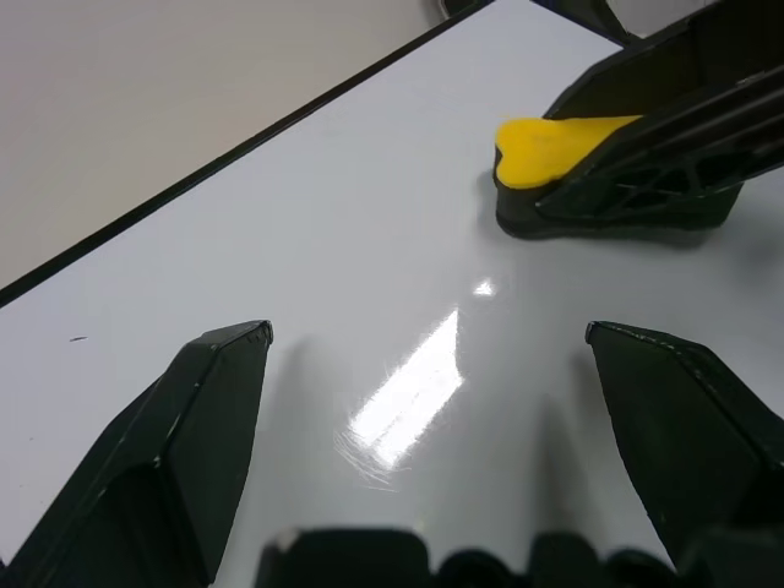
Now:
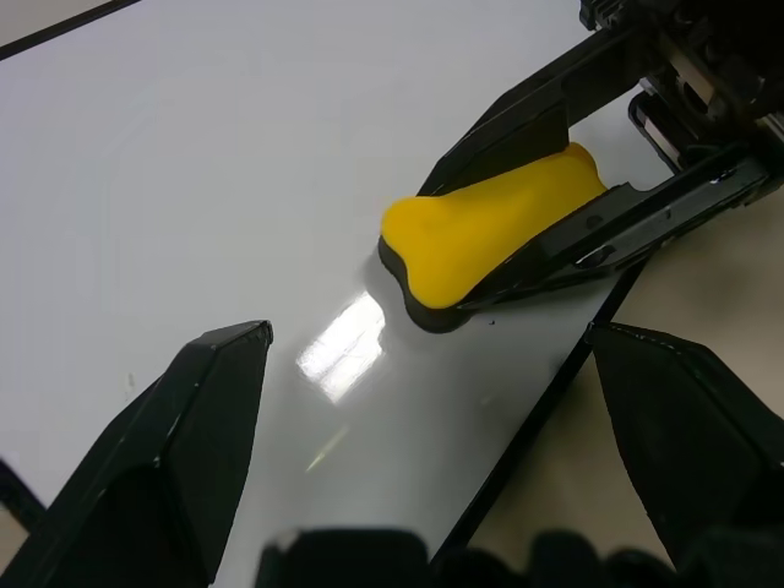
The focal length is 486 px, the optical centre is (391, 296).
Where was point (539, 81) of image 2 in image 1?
moved
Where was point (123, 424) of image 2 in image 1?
on the gripper
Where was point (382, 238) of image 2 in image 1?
moved
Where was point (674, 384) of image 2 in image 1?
on the gripper
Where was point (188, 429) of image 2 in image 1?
on the gripper
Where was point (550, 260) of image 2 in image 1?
moved
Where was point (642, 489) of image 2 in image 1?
on the gripper
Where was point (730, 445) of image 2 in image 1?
on the gripper
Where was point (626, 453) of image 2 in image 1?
on the gripper
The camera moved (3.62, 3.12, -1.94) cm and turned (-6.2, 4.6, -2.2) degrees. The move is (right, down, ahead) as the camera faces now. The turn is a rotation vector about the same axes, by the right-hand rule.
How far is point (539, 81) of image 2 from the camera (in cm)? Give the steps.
Match in image 1: it moved, so can't triangulate
Depth by eye ≈ 12.5 cm
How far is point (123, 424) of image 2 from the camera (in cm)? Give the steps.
Match in image 1: it moves with the camera, so can't triangulate
Depth by eye ≈ 6.3 cm
